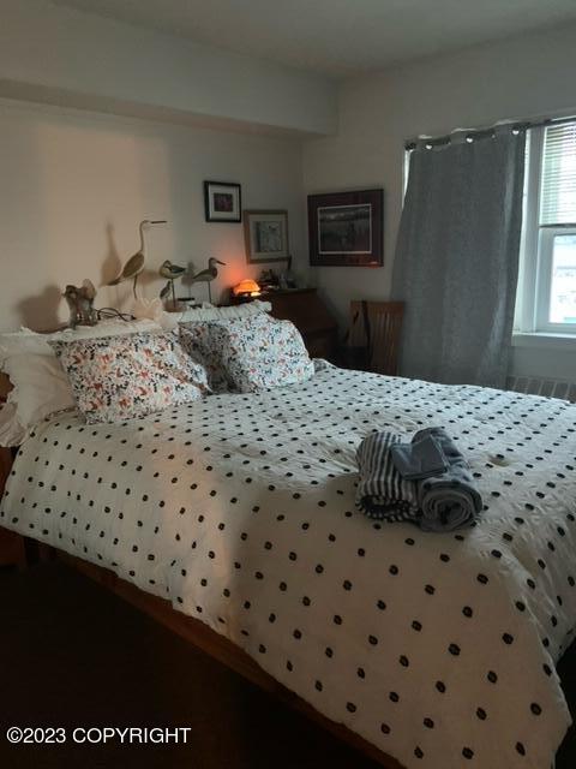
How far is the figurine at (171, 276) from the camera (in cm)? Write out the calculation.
Edge pixels: (175, 264), (163, 302)
Real size ≈ 22.5 cm
Size in pixels = sqrt((175 - 163)^2 + (302 - 264)^2) = 40 px
Focal length ≈ 580 px
Depth = focal length * real size / size in pixels = 580 * 22.5 / 40 = 326.2 cm
